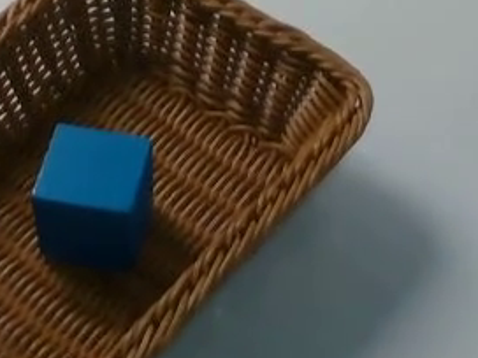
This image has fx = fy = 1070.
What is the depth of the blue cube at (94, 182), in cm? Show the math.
Physical span ≈ 7.1 cm
Endpoints: (81, 265), (104, 130)
Apparent span = √((104 - 81)² + (265 - 130)²) = 137 px
Depth = focal length · physical span / apparent span = 1070 · 7.1 / 137 = 55.5 cm
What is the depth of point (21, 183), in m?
0.602
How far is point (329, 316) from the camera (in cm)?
56.2
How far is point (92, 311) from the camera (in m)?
0.554
